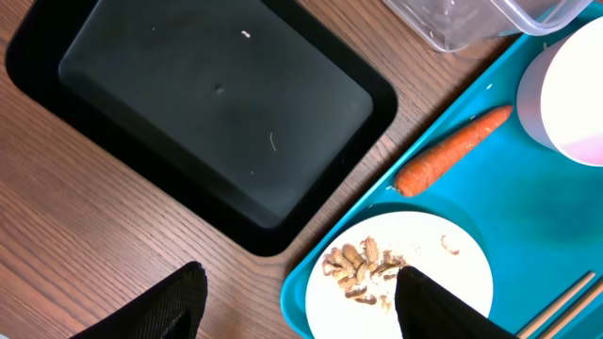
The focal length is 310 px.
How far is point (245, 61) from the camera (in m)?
0.274
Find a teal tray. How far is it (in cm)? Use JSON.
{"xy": [520, 196], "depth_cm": 30.7}
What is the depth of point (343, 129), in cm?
28.8
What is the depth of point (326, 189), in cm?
27.9
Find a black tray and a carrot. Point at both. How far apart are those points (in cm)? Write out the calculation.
Black tray: pixel (212, 88), depth ~ 27.8 cm
Carrot: pixel (424, 169), depth ~ 27.0 cm
Offset in the image plane ~ 20.4 cm
Depth offset = 27.8 - 27.0 = 0.8 cm
Total distance = sqrt(offset in the image plane**2 + depth offset**2) = sqrt(20.4**2 + 0.8**2) = 20.4 cm
